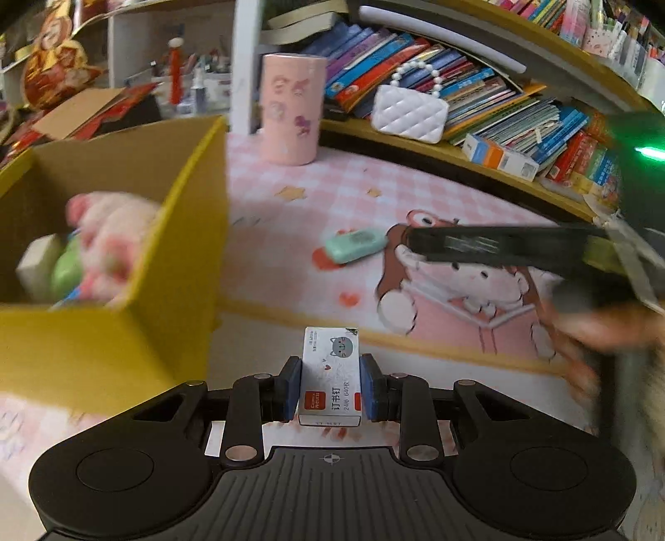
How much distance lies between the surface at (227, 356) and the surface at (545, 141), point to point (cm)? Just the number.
66.9

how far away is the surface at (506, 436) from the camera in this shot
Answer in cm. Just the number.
6.0

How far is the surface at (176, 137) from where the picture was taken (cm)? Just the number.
23.3

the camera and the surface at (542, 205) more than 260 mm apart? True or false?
True

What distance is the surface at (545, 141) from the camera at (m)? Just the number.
0.473

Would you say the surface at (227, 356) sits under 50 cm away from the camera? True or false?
True

